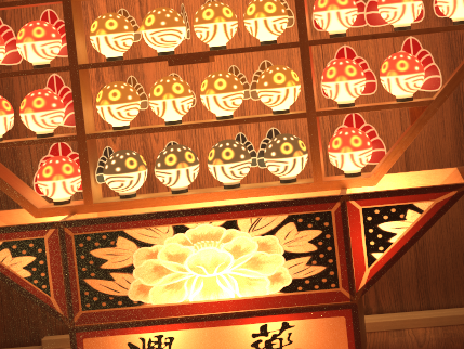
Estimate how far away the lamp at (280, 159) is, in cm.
302.4
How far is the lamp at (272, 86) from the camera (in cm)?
301.8
